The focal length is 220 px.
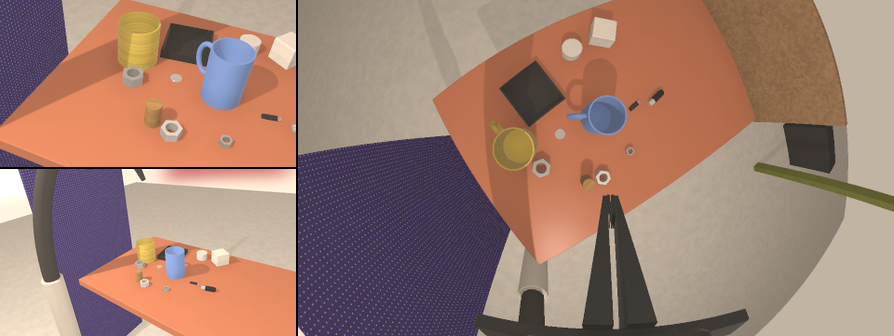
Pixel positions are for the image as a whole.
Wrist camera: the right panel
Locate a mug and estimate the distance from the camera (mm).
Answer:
[602, 116], 509 mm

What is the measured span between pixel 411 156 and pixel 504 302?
1.344m

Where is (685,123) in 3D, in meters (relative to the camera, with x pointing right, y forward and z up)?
(0.241, 0.559, 0.120)

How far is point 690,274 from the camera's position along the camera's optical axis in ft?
5.407

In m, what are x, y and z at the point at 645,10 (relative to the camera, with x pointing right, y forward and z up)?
(0.135, 0.484, 0.425)

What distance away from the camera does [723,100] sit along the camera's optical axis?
1.882 ft

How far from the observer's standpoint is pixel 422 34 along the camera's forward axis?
942 mm

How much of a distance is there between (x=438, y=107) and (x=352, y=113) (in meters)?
1.524

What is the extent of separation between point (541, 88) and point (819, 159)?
238.4 cm

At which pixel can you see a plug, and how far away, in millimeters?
(634, 106), 518 millimeters

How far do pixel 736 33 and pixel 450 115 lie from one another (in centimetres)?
81.9

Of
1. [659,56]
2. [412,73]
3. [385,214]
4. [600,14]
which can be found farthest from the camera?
[412,73]

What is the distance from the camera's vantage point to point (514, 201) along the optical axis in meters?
0.504

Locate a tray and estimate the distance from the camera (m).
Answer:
[532, 93], 0.469 m

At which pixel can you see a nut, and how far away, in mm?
(541, 172), 493 mm

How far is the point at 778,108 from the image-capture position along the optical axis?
0.497m

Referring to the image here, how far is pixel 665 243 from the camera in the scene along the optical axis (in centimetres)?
152.1

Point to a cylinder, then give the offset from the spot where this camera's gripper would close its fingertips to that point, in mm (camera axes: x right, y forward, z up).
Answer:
[588, 183], offset (-27, 337, -11)

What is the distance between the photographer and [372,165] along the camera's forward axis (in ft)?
1.102

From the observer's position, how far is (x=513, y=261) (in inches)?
51.80

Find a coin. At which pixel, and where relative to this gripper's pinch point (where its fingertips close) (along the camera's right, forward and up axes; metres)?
[559, 133], offset (-0.091, 0.351, 0.101)

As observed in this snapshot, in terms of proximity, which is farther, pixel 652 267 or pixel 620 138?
pixel 652 267

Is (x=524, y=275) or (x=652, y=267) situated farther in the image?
(x=652, y=267)
